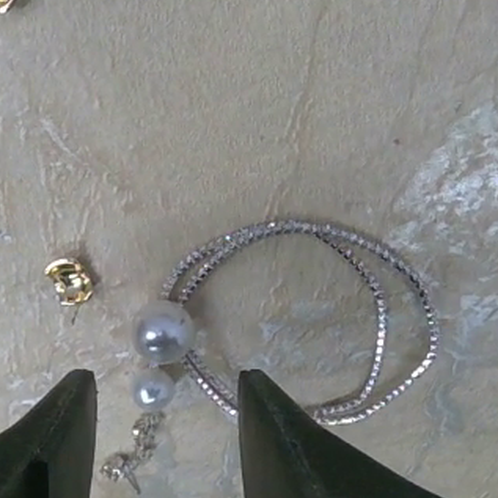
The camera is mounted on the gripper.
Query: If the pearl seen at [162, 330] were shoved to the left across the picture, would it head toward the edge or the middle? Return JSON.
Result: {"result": "the edge"}
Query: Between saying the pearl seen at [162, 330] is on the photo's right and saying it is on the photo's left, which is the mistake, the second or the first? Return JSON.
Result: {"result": "the first"}
